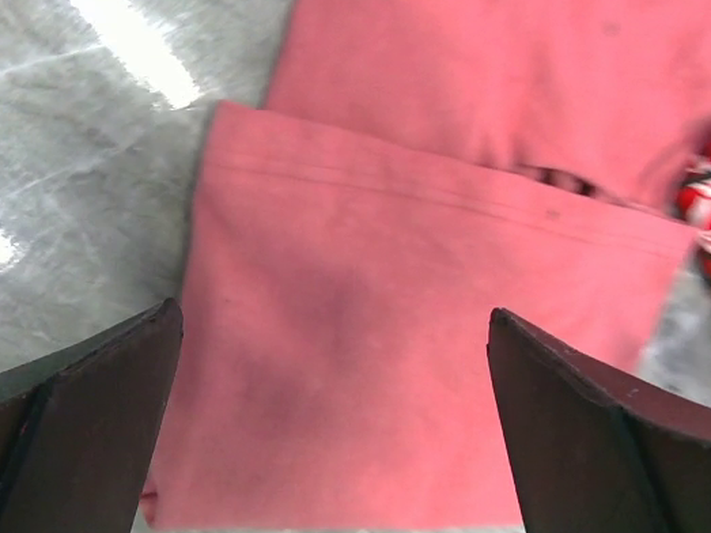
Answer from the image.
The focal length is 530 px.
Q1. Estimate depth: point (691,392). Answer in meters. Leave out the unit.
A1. 0.387

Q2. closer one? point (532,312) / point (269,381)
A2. point (269,381)

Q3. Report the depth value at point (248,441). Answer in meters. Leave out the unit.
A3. 0.222

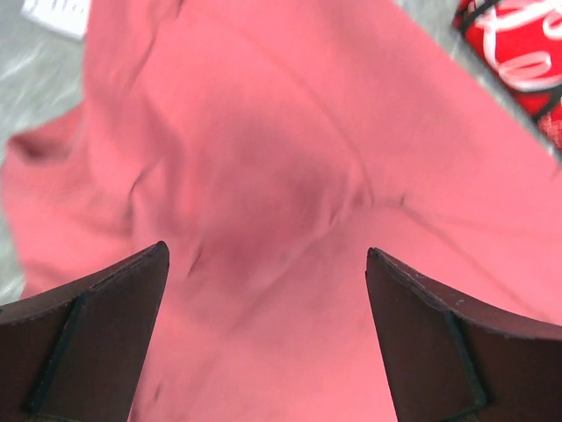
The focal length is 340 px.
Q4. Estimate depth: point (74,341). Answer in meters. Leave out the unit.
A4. 0.082

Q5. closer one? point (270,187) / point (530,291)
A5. point (270,187)

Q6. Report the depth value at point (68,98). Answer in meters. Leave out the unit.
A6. 0.205

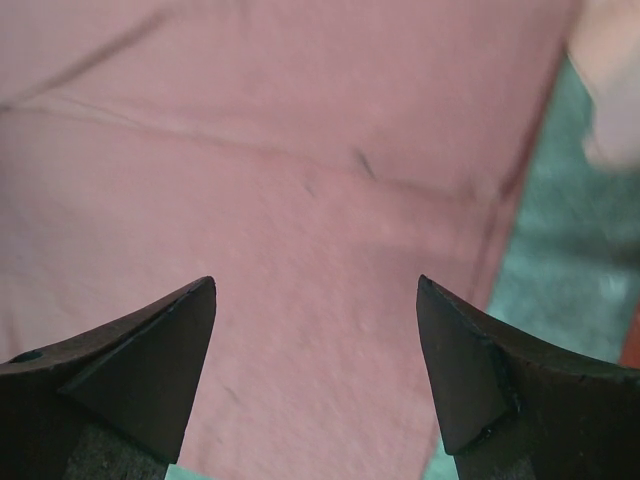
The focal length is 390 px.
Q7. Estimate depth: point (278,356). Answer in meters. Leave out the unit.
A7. 0.280

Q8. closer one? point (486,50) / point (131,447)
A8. point (131,447)

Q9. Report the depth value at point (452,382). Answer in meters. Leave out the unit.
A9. 0.104

